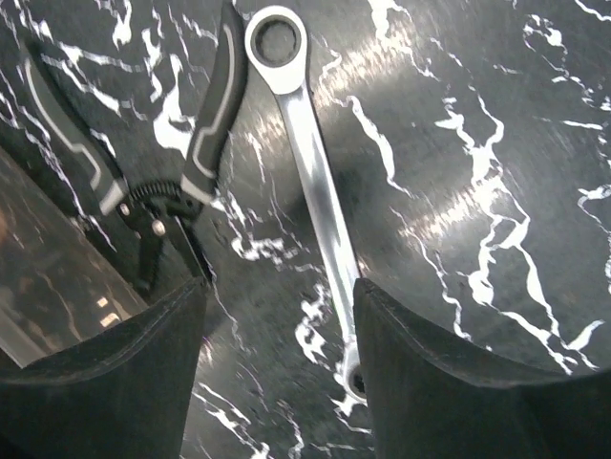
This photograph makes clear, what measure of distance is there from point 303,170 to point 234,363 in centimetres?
13.8

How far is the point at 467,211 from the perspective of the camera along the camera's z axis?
0.229 metres

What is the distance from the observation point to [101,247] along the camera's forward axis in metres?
0.261

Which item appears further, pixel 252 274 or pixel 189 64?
pixel 252 274

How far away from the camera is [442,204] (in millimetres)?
230

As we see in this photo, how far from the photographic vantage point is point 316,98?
221mm

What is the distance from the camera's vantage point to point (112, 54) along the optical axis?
0.226 metres

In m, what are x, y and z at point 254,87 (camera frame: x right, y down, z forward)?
(-0.028, -0.077, 0.223)

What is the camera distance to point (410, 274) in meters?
0.243

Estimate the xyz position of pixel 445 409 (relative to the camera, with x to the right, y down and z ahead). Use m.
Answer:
(0.022, 0.029, 0.067)

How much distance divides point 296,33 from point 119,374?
0.618 ft

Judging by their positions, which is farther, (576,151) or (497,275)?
(497,275)

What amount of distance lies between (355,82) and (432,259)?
106 mm

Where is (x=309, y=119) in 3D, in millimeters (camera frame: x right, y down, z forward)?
(2, -59, 221)

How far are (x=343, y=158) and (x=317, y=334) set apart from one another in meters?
0.110

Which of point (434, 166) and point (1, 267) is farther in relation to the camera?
point (1, 267)

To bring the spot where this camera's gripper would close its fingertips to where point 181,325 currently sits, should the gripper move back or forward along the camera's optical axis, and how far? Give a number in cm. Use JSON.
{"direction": "back", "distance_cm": 3.6}

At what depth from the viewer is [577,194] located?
221 millimetres

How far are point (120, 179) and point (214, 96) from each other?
7.7 centimetres

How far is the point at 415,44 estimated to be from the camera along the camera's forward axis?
0.686ft

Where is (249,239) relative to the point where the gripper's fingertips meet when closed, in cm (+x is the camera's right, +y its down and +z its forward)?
(-1.8, -1.3, 10.0)

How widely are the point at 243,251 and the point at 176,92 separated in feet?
0.324

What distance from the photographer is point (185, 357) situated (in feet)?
0.387

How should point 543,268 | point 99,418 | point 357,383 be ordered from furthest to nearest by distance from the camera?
point 357,383 > point 543,268 > point 99,418

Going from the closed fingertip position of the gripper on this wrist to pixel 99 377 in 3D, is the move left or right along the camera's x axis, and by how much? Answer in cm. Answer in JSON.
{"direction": "left", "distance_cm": 1.7}

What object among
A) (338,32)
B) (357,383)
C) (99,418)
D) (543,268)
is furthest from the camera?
(357,383)

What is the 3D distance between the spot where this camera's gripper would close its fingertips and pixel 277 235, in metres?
0.098
